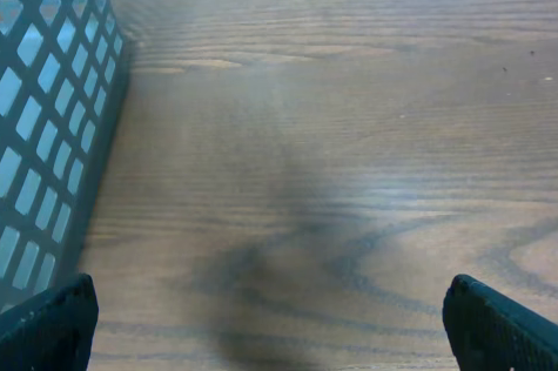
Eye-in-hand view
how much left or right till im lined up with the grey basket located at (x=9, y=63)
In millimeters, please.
140 to the left

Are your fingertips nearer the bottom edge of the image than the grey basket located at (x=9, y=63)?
yes

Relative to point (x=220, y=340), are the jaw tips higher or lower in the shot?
higher

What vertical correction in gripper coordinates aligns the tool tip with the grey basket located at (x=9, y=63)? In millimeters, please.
30 up

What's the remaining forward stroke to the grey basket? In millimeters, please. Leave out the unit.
134

